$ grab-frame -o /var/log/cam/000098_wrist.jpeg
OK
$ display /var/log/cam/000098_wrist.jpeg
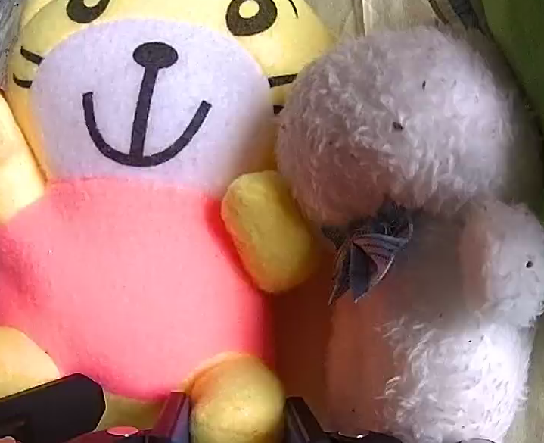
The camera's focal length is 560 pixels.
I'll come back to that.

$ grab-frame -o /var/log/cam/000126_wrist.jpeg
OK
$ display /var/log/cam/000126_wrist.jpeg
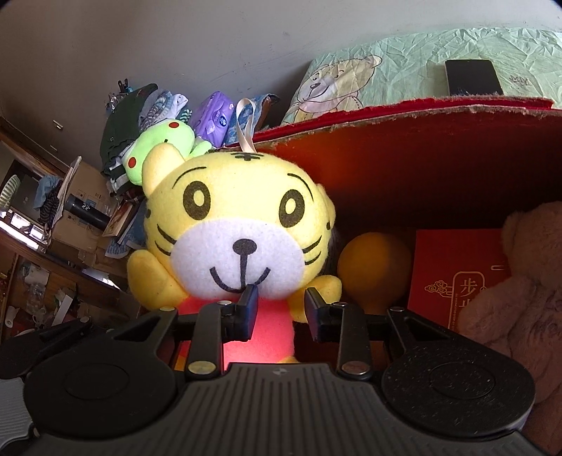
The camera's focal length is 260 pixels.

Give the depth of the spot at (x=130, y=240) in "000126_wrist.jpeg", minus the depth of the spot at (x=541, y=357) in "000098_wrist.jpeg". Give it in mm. 408
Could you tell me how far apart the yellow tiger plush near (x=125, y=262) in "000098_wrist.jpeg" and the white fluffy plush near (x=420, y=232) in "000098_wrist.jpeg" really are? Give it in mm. 83
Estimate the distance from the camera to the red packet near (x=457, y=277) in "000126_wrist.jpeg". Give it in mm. 134
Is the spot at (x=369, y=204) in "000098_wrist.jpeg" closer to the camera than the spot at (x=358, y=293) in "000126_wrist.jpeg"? Yes.
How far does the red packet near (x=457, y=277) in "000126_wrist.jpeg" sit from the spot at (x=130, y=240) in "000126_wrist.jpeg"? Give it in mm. 626
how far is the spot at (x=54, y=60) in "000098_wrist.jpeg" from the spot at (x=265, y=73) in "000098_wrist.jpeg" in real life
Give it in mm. 65
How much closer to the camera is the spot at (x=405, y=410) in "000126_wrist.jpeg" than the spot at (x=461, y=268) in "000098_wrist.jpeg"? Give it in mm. 67
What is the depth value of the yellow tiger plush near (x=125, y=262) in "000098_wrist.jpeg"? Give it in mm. 157
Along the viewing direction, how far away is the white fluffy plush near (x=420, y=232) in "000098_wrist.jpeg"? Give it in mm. 119
